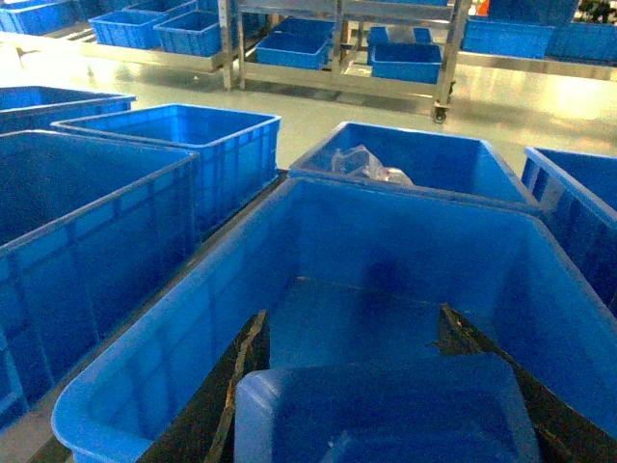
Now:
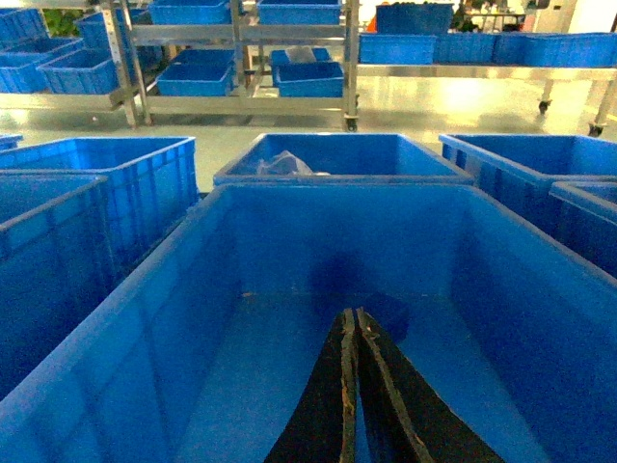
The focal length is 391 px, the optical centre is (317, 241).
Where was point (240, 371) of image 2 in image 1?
[283, 347]
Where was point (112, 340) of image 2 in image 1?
[186, 310]
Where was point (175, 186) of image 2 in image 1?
[256, 162]
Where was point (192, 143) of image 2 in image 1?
[277, 122]
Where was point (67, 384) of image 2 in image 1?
[152, 341]
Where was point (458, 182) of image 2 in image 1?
[523, 211]
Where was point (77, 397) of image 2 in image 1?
[157, 351]
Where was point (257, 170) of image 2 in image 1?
[332, 159]
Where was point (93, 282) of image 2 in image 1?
[175, 243]
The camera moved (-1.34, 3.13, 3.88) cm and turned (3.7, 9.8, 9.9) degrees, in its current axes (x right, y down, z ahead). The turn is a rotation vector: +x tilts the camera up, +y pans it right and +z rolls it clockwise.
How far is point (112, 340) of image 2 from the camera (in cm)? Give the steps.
Same point in image 1: (186, 310)
Lens distortion: small
With the camera's turn undone = (186, 310) rotated by (-3.7, -9.8, -9.9) degrees = (122, 372)
Disparity in y = 372 − 340 = 32 px
Pixels from centre = 372 − 241 = 131 px
Depth = (focal length × move down − pixels from centre × move ahead) ÷ disparity = (391 × 3.13 − 131 × 3.88) ÷ 32 = (1223.83 − 508.28) ÷ 32 = 715.55 ÷ 32 = 22.4 cm
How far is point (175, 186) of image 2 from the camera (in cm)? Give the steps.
Same point in image 1: (256, 162)
Lens distortion: small
With the camera's turn undone = (256, 162) rotated by (-3.7, -9.8, -9.9) degrees = (175, 203)
Disparity in y = 203 − 186 = 17 px
Pixels from centre = 203 − 241 = -38 px
Depth = (focal length × move down − pixels from centre × move ahead) ÷ disparity = (391 × 3.13 − (-38) × 3.88) ÷ 17 = (1223.83 − (-147.44)) ÷ 17 = 1371.27 ÷ 17 = 80.7 cm
